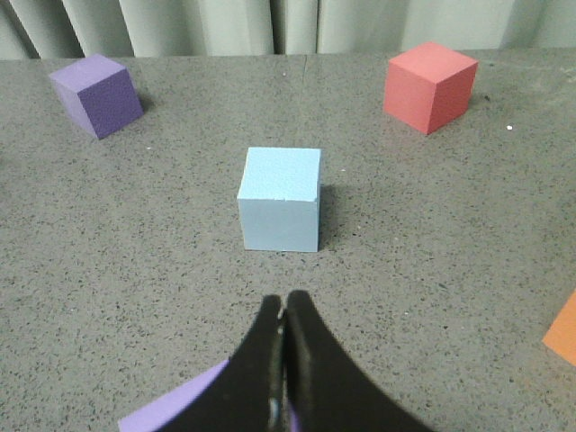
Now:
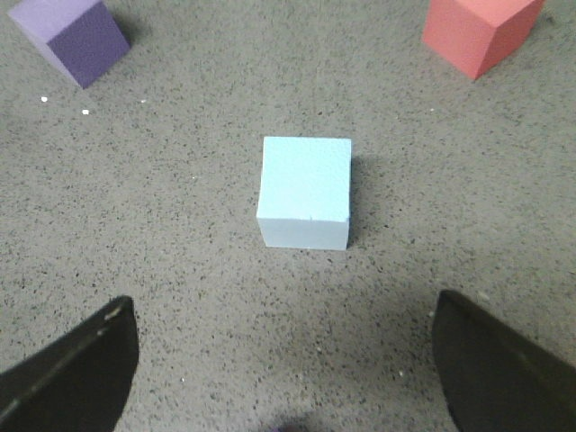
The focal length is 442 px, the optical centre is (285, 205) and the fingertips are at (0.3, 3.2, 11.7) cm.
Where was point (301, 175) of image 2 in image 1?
[278, 170]
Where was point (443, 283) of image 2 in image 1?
[405, 277]
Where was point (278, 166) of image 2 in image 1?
[259, 166]
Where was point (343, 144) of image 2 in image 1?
[314, 152]
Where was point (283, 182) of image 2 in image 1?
[262, 175]
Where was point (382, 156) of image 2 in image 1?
[351, 184]
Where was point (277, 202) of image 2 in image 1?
[256, 188]
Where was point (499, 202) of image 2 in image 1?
[452, 217]
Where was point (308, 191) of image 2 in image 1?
[283, 181]
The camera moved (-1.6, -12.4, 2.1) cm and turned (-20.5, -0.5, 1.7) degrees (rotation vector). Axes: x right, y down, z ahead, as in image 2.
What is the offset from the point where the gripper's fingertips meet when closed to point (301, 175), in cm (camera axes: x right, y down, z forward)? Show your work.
Same point in image 1: (278, 170)
Lens distortion: small
With the camera's turn undone = (278, 170) rotated by (20.5, 0.5, -1.7) degrees = (278, -1)
Disparity in y = -1 − 175 = -176 px
Pixels from centre = -1 − 205 = -206 px
Depth = (focal length × move down − pixels from centre × move ahead) / disparity = (442 × (-12.4) − (-206) × 2.1) / (-176) = (-5480.8 − (-432.6)) / (-176) = -5048.2 / (-176) = 28.7 cm
Right of the camera = (x − centre x) × depth / focal length = (301 − 285) × 28.7 / 442 = 1.0 cm
Down from the camera = (y − centre y) × depth / focal length = (175 − 205) × 28.7 / 442 = -1.9 cm
From the fingertips = (right, down, depth) − fingertips = (1.0, -1.9, 28.7) − (0.3, 3.2, 11.7) = (0.7, -5.1, 17.0) cm
Is that point where the fingertips would close? no
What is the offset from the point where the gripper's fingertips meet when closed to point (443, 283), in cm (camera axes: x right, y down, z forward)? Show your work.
Same point in image 1: (405, 277)
Lens distortion: small
With the camera's turn undone = (405, 277) rotated by (20.5, 0.5, -1.7) degrees = (410, 113)
Disparity in y = 113 − 283 = -170 px
Pixels from centre = 113 − 205 = -92 px
Depth = (focal length × move down − pixels from centre × move ahead) / disparity = (442 × (-12.4) − (-92) × 2.1) / (-170) = (-5480.8 − (-193.2)) / (-170) = -5287.6 / (-170) = 31.1 cm
Right of the camera = (x − centre x) × depth / focal length = (443 − 285) × 31.1 / 442 = 11.1 cm
Down from the camera = (y − centre y) × depth / focal length = (283 − 205) × 31.1 / 442 = 5.5 cm
From the fingertips = (right, down, depth) − fingertips = (11.1, 5.5, 31.1) − (0.3, 3.2, 11.7) = (10.8, 2.3, 19.4) cm
Is that point where the fingertips would close? no
